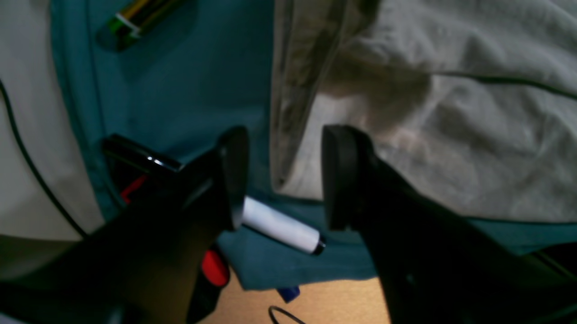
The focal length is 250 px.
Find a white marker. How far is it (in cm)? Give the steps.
Pixel: (281, 227)
Endpoints: (275, 240), (288, 215)
Span in pixels = sqrt((288 - 275)^2 + (240 - 215)^2) = 28 px
Actual span ≈ 1.7 cm
Depth = focal length * actual span / span in pixels = 250 * 1.7 / 28 = 15.2 cm
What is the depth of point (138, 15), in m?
0.13
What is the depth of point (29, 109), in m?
0.15
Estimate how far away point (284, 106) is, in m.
0.15
